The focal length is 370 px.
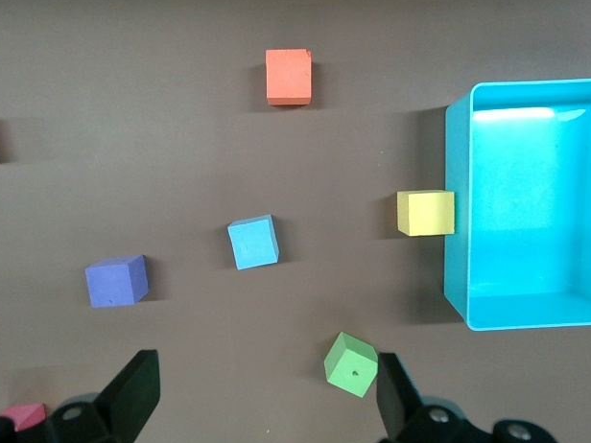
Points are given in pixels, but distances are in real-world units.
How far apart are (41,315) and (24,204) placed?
180mm

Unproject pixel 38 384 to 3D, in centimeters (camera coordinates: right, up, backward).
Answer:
(-42.5, -27.1, -60.7)

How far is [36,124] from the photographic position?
55.2 centimetres

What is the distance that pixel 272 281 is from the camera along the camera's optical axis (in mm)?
588

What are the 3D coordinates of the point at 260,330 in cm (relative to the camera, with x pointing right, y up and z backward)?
(-5.6, -17.6, -59.8)

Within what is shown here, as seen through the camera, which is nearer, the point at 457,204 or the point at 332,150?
the point at 457,204

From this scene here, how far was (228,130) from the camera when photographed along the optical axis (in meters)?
0.556

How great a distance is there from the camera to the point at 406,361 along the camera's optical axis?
1.989ft

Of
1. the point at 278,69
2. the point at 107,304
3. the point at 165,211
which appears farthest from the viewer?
the point at 165,211

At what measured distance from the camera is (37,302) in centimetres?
58.9

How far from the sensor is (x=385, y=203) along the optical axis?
573 mm

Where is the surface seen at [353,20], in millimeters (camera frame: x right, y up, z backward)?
(84, 291, -537)

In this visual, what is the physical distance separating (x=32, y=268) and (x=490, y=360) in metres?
0.757

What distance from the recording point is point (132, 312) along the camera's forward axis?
592mm

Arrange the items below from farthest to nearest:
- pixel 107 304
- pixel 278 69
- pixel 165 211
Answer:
1. pixel 165 211
2. pixel 107 304
3. pixel 278 69

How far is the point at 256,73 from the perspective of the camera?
54.5 cm

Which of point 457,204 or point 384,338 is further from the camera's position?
point 384,338

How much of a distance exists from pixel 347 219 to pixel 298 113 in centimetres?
17.6

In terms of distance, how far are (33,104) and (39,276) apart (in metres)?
0.264

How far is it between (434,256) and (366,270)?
0.361 feet

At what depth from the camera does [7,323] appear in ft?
1.945

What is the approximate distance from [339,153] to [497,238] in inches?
11.13

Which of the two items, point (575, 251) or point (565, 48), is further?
point (575, 251)
